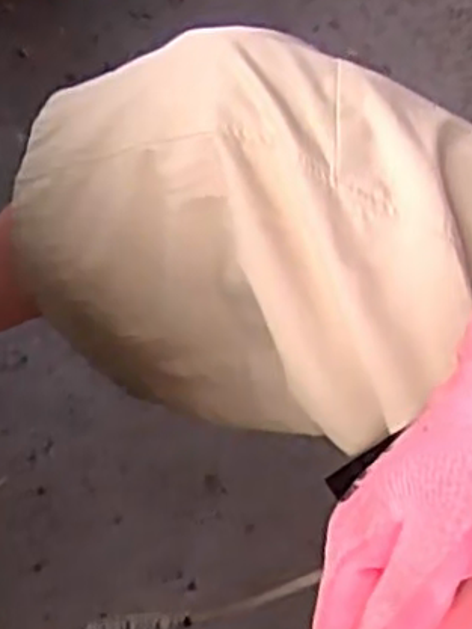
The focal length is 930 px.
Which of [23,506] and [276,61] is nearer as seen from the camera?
[276,61]

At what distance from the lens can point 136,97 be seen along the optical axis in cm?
59.5

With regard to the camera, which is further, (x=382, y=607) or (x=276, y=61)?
(x=276, y=61)

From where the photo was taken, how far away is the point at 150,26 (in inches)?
48.07

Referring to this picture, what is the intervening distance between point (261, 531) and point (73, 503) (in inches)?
7.50

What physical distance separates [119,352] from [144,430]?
11.32 inches

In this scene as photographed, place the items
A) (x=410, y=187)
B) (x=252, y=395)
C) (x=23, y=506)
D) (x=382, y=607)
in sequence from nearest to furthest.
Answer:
(x=382, y=607) → (x=410, y=187) → (x=252, y=395) → (x=23, y=506)

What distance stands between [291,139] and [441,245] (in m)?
0.107

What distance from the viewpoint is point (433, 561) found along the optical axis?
303 millimetres

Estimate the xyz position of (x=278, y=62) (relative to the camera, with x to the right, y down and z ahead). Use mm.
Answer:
(26, -153, 559)

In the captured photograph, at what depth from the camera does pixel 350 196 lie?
1.744 feet

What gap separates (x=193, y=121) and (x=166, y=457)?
1.590 feet

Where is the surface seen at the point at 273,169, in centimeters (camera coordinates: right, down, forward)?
(2.2, -8.5, 54.4)

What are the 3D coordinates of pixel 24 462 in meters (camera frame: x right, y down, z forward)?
(-0.215, 0.150, 0.965)

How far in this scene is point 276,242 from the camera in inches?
21.48

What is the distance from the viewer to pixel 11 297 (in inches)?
27.31

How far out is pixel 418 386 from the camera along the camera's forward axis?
1.685ft

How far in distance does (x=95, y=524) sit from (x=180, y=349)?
323 mm

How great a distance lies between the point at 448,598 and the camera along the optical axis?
0.304 metres

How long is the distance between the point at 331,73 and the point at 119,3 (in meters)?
0.749

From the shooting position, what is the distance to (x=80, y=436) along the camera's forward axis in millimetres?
982

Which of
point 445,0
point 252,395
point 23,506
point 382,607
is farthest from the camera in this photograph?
point 445,0

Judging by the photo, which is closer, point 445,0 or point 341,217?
point 341,217
